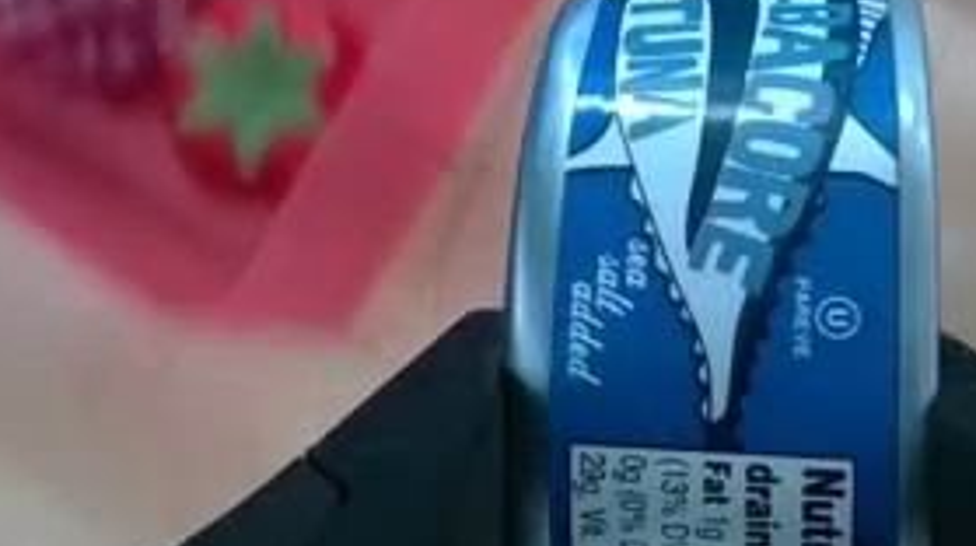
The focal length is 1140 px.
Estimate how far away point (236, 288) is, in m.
0.301
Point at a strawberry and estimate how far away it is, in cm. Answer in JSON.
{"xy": [267, 61], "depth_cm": 32.8}
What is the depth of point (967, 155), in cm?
31.2
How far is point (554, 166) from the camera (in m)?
0.093
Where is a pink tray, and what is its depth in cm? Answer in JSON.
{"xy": [141, 222], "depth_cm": 39.1}
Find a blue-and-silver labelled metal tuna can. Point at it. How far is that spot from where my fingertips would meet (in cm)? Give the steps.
Where the fingertips would meet: at (710, 371), depth ≈ 10.9 cm
Blue-and-silver labelled metal tuna can: at (725, 222), depth ≈ 8.8 cm
Forward = object depth − fingertip depth = 8.8 − 10.9 = -2.1 cm
Right of the fingertips ≈ -0.1 cm
Down from the fingertips ≈ -1.5 cm
Total distance = √(forward² + right² + down²) = √((-2.1)² + (-0.1)² + (-1.5)²) = 2.6 cm
